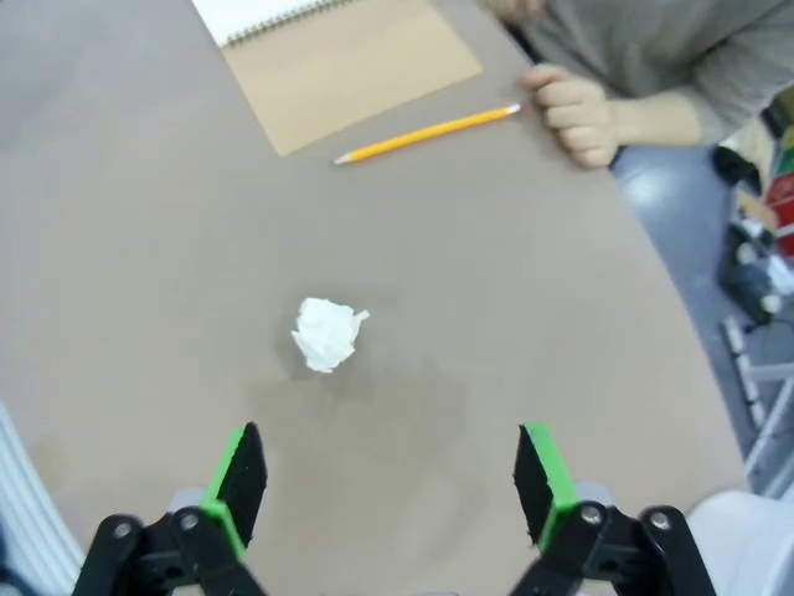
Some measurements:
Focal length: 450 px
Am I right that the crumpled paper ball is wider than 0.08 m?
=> no
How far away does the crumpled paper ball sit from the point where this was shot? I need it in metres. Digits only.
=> 0.305
